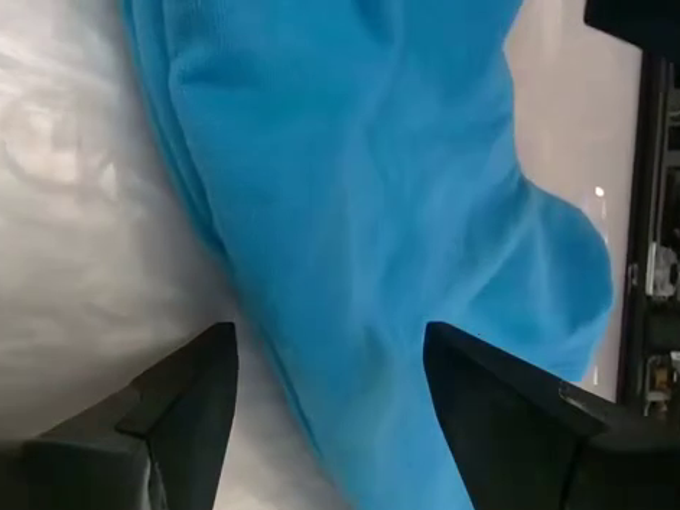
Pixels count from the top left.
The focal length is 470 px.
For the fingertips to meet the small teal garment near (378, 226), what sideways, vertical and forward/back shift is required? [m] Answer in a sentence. Move 0.018 m to the right, 0.018 m up and 0.039 m forward.
